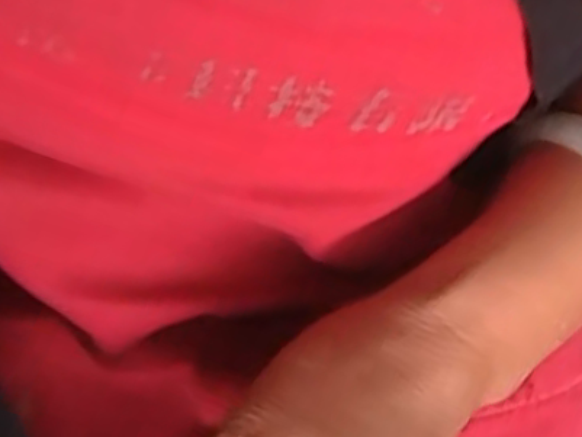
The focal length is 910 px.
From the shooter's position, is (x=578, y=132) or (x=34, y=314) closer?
(x=578, y=132)

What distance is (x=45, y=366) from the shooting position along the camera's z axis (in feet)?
1.110

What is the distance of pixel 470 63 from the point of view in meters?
0.253

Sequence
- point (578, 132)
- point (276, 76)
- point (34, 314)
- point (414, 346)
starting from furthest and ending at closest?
1. point (34, 314)
2. point (578, 132)
3. point (414, 346)
4. point (276, 76)

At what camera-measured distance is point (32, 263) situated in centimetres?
27.9

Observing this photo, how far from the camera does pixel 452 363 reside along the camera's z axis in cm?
26.5

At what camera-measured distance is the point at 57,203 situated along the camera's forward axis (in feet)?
0.876

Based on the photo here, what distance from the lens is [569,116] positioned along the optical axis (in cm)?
29.5

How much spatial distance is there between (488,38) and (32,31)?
12.0 cm

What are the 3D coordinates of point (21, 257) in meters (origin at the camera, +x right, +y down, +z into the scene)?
(-0.083, 0.012, 0.277)

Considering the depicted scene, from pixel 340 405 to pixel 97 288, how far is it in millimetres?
86

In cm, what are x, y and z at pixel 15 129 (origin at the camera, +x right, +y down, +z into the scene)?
(-7.7, -2.5, 25.1)

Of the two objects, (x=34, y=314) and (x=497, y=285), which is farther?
(x=34, y=314)

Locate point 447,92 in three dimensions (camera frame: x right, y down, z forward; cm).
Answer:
(4.4, -3.5, 25.7)

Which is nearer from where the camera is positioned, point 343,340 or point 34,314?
point 343,340

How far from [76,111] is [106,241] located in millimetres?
48

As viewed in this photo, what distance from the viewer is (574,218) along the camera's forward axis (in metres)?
0.277

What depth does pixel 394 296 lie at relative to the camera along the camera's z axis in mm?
275

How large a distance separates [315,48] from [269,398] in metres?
0.099

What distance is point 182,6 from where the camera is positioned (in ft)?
0.733

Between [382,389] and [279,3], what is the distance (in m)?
0.110

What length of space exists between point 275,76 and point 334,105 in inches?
0.78

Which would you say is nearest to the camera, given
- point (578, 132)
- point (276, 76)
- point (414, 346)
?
point (276, 76)
